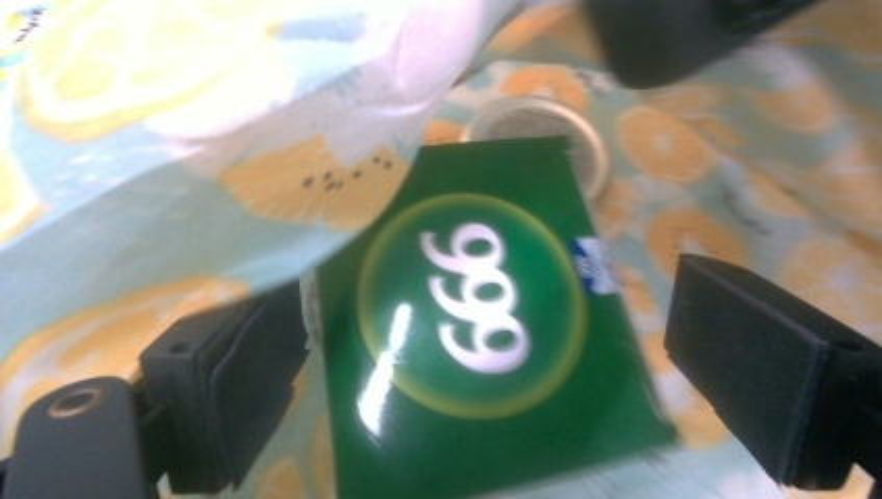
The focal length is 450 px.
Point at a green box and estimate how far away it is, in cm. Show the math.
Pixel: (491, 391)
Endpoints: (327, 355), (612, 279)
Size in the image = √((612 − 327)² + (355 − 279)²) = 295 px
Real size ≈ 6.2 cm
Distance = focal length × real size / size in the image = 450 × 6.2 / 295 = 9.5 cm
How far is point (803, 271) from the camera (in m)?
0.20
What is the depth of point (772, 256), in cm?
20.5
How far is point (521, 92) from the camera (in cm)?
24.0
